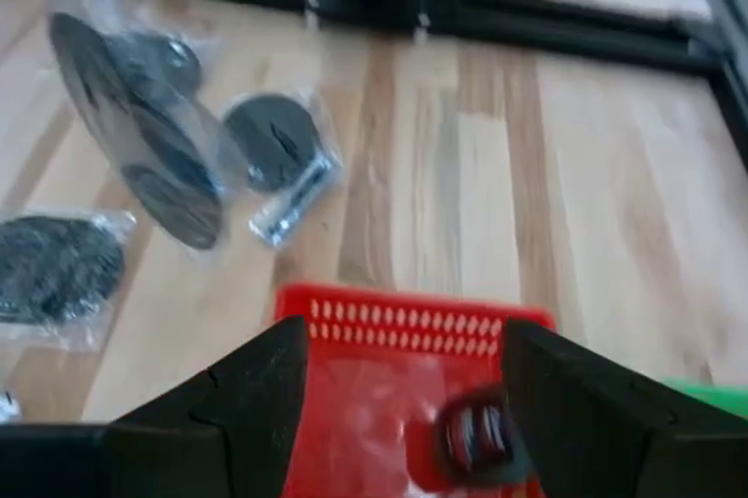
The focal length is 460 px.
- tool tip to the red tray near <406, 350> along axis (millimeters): 151
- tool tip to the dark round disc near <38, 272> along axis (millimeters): 164
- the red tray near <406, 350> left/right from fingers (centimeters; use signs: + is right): +1.7
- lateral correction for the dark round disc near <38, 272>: left
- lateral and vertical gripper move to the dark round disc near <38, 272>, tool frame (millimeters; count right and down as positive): [-213, +54]
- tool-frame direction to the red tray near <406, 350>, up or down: down
